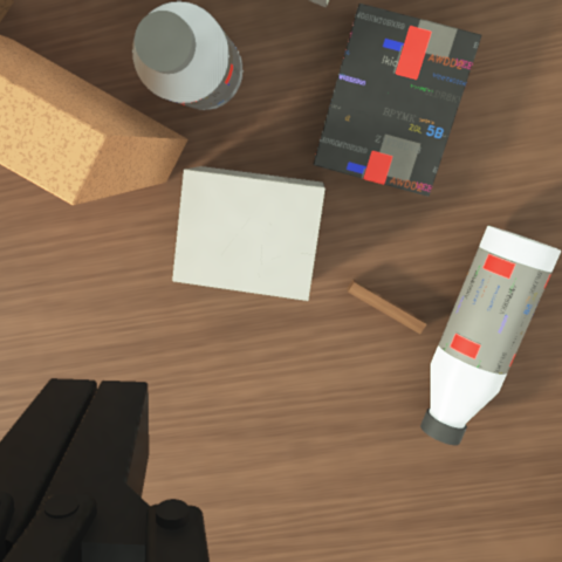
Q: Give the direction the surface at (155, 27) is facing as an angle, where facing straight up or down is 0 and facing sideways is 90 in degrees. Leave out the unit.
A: 0
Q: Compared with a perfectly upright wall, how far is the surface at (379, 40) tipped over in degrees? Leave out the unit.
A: 90
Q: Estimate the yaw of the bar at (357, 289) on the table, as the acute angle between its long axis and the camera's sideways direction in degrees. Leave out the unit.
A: 30
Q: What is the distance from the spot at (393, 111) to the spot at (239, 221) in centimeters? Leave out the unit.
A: 12.5
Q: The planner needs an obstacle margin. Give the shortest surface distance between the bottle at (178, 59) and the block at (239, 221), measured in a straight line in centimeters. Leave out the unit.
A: 4.0
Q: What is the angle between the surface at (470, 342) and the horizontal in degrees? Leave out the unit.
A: 31
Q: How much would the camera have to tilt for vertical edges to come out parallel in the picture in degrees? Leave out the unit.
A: 78
